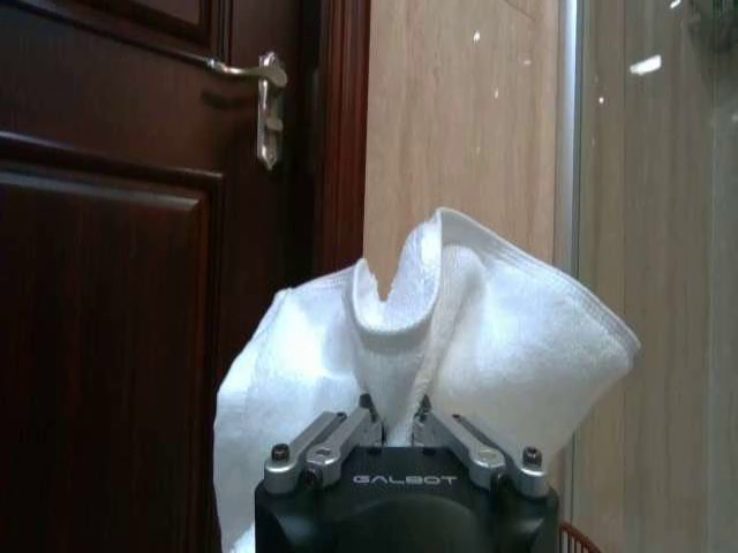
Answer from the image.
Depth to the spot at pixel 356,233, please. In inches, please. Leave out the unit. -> 22.5
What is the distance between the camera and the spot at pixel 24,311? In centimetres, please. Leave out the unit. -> 47.4
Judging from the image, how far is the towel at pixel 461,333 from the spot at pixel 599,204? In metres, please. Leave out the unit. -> 0.850
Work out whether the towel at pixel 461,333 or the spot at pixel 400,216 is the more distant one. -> spot at pixel 400,216
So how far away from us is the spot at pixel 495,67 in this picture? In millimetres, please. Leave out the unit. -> 749
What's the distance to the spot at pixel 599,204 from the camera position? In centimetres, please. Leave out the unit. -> 90.1
